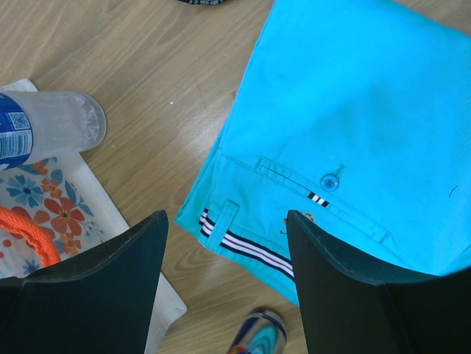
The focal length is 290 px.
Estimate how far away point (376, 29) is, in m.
0.21
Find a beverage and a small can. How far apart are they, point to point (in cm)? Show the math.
Beverage: at (45, 125), depth ≈ 25.0 cm
Small can: at (262, 333), depth ≈ 31.0 cm
Offset across the image ≈ 28.9 cm
Depth offset = 31.0 − 25.0 = 6.0 cm
Straight-line distance = √(offset across the image² + depth offset²) = √(28.9² + 6.0²) = 29.5 cm
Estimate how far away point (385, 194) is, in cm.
24.3
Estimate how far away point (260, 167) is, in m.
0.27
